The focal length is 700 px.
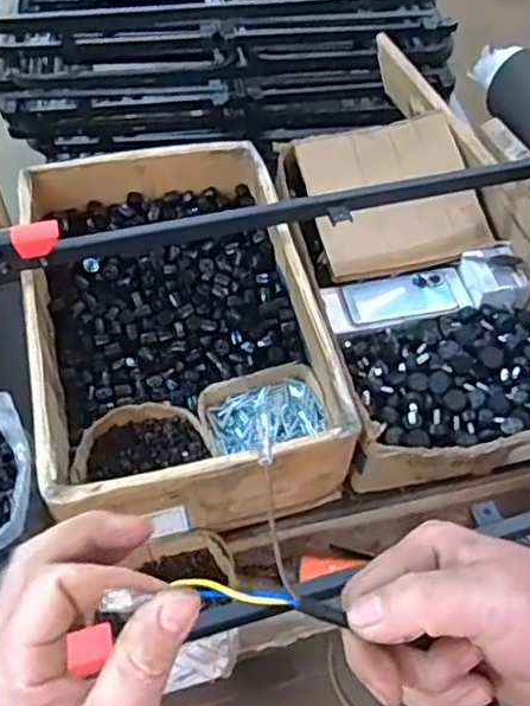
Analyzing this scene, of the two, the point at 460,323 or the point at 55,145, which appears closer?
the point at 460,323

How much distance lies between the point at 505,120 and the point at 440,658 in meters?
1.08

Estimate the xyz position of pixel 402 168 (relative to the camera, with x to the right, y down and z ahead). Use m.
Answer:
(0.221, -0.296, 1.106)

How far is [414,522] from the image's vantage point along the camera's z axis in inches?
36.99

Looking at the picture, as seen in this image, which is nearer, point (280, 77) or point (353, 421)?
point (353, 421)

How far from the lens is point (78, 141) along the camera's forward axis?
5.424 feet

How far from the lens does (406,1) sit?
5.144 ft

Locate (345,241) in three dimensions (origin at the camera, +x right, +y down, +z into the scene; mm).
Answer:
(120, -166, 1032)

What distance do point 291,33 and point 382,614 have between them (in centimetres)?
150.6

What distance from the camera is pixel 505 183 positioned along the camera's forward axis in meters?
1.03

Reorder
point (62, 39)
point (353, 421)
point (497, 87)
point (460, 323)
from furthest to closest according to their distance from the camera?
1. point (62, 39)
2. point (497, 87)
3. point (460, 323)
4. point (353, 421)

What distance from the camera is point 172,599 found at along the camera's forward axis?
311mm

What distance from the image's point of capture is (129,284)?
1.02 meters

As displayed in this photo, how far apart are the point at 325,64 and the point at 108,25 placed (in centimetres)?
49.5

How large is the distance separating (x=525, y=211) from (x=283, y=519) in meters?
0.55

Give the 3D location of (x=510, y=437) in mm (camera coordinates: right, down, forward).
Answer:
(283, 97, 804)

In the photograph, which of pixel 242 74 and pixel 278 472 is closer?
pixel 278 472

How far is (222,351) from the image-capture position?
0.99m

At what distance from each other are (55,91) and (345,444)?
1.20 metres

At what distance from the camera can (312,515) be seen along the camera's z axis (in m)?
0.94

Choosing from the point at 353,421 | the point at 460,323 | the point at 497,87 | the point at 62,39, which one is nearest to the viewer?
the point at 353,421

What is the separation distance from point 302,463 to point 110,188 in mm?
531

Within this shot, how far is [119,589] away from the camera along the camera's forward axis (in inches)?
12.39
